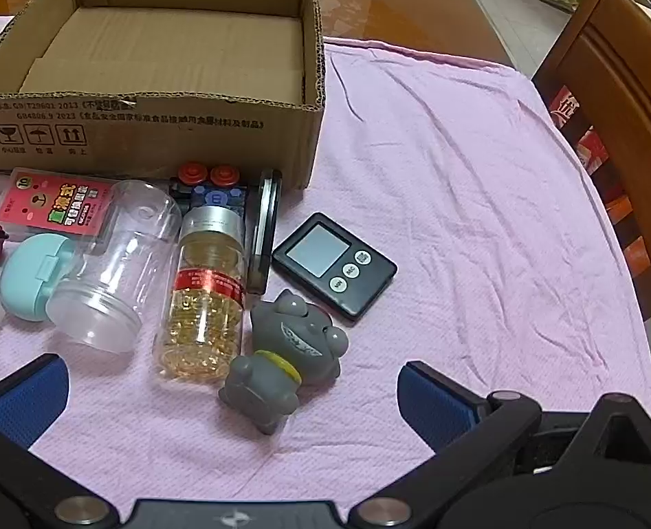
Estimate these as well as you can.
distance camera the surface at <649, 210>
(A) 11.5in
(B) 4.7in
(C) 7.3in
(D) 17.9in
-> D
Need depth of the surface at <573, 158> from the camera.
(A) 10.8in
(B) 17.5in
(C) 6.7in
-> B
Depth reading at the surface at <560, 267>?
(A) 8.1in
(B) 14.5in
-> B
